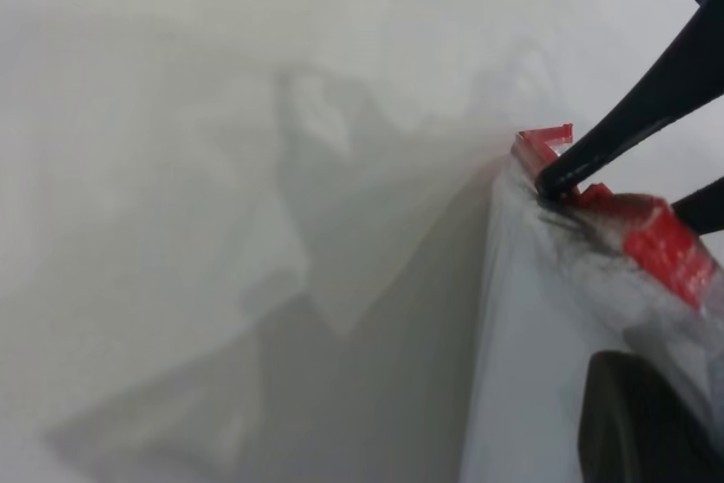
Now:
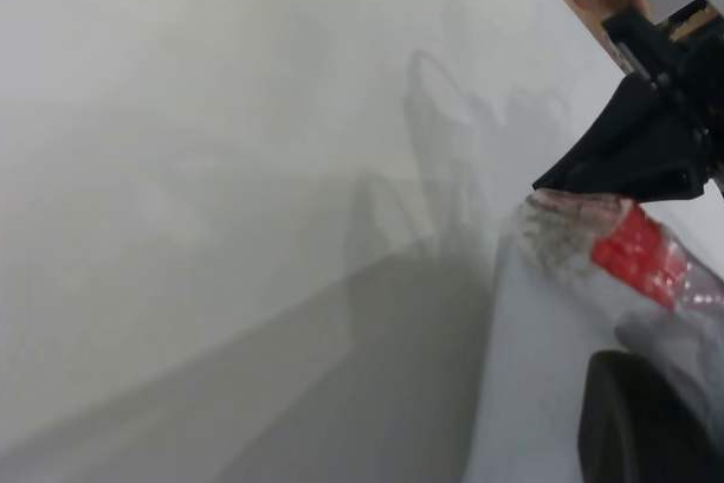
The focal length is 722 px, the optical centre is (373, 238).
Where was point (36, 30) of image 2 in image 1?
out of view
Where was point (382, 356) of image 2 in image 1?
[335, 321]
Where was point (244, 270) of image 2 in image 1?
[148, 246]
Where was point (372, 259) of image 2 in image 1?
[317, 207]
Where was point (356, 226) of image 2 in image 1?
[296, 170]
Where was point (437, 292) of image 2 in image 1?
[402, 234]
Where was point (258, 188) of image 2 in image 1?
[162, 141]
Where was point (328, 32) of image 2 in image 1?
out of view
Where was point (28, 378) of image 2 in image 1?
out of view
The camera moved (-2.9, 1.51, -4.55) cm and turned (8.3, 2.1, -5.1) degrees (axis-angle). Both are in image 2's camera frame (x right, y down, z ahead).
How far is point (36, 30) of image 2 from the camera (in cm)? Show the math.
Match in image 1: out of view, so can't triangulate
Depth by eye ≈ 23.8 cm
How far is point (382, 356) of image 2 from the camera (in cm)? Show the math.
Match in image 1: (335, 321)
Lens distortion: small
Without the rotation = (335, 321) rotated by (-8.3, -2.1, 5.1) degrees = (295, 425)
Parallax in x = 295 − 382 = -87 px
Pixels from centre = 295 − 373 = -78 px
Depth = (focal length × move right − pixels from centre × move ahead) / parallax = (722 × (-2.9) − (-78) × (-4.55)) / (-87) = (-2093.8 − 354.9) / (-87) = -2448.7 / (-87) = 28.1 cm
